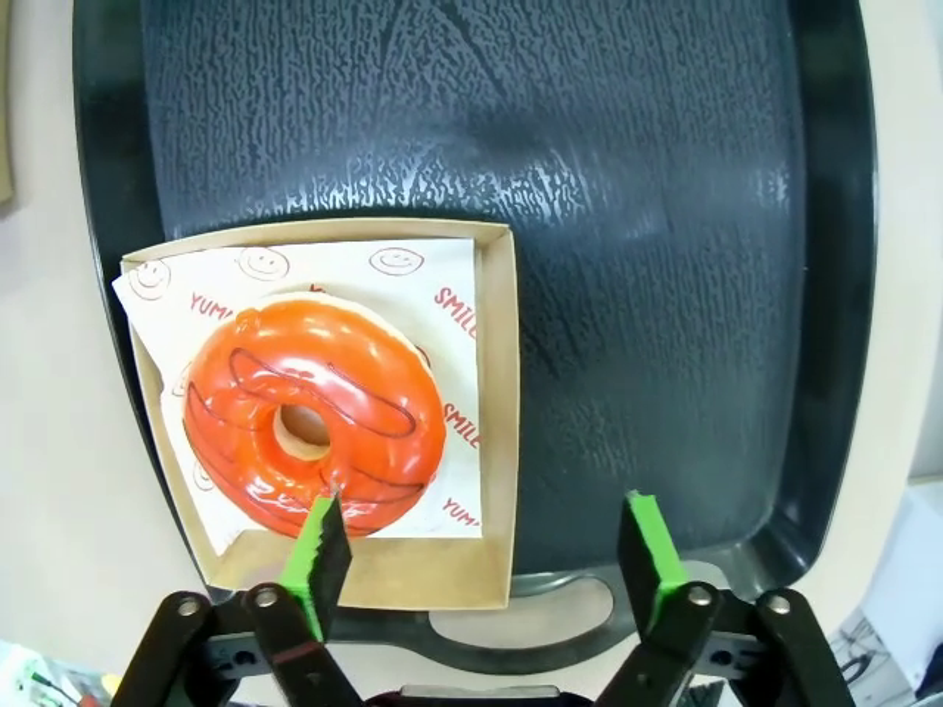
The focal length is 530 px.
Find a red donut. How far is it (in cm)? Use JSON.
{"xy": [374, 391], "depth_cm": 15.9}
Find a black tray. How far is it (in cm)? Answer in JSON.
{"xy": [618, 220], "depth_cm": 18.0}
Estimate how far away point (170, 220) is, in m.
0.18
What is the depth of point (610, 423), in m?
0.21
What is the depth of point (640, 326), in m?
0.19
